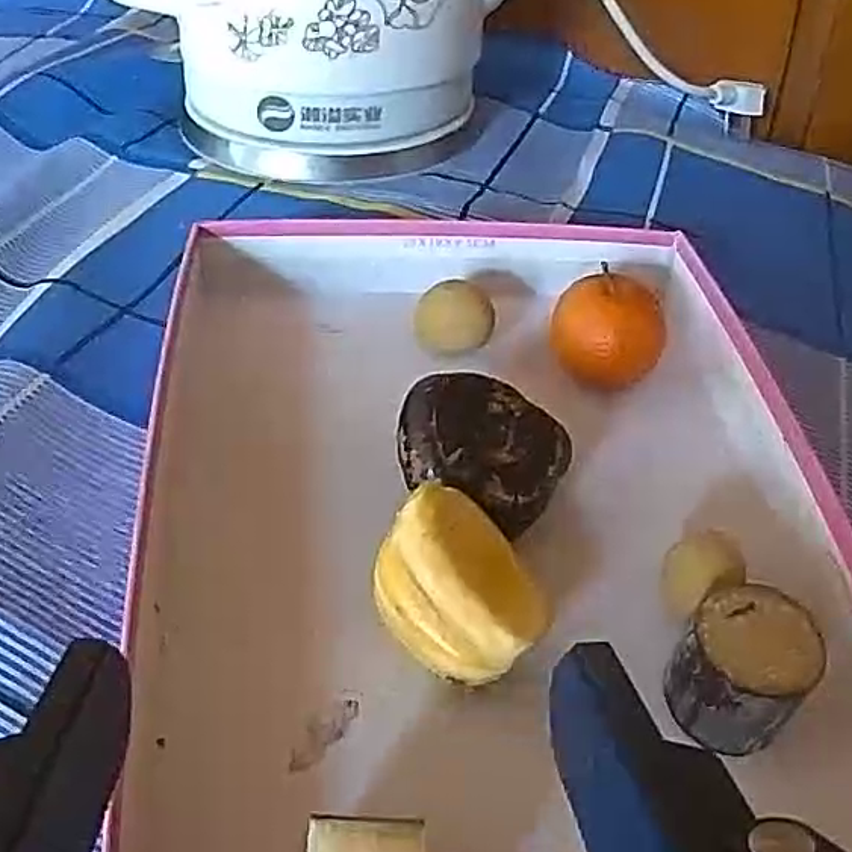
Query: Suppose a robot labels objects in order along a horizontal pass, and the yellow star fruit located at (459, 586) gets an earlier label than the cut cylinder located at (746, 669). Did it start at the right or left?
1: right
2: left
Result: 2
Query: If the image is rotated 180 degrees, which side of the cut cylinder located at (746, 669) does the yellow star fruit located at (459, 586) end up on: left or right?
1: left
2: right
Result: 2
